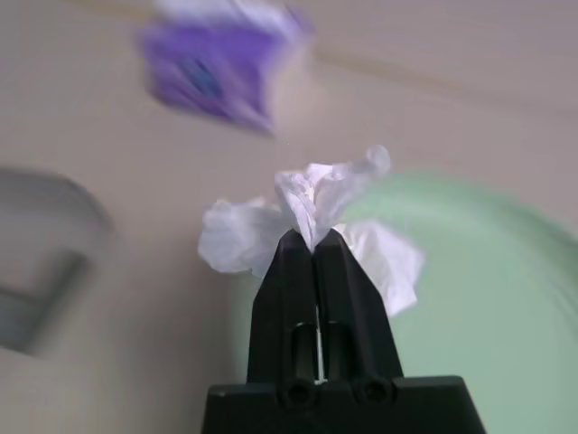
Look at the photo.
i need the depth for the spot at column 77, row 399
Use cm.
17 cm.
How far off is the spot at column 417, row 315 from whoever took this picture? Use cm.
The depth is 19 cm.
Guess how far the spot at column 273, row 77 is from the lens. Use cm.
The depth is 28 cm.
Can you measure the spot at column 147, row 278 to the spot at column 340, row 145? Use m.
I'd say 0.18 m.
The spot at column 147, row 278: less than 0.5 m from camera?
yes
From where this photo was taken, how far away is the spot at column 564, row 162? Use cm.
29 cm or so.
